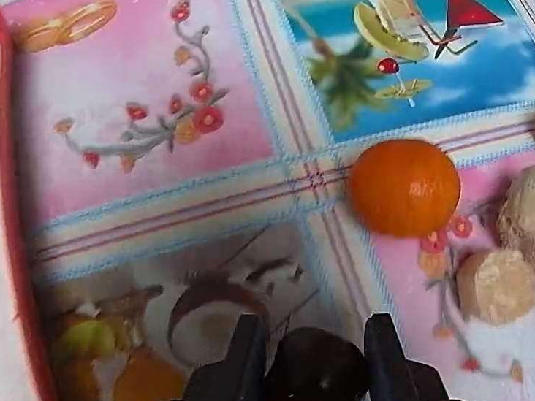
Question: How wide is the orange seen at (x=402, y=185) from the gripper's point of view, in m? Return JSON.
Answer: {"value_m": 0.036}

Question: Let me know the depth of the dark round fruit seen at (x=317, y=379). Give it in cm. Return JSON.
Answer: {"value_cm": 10.2}

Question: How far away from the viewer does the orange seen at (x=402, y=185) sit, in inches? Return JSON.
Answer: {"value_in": 5.3}

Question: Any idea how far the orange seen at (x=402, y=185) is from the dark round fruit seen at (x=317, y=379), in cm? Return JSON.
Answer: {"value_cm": 6.3}

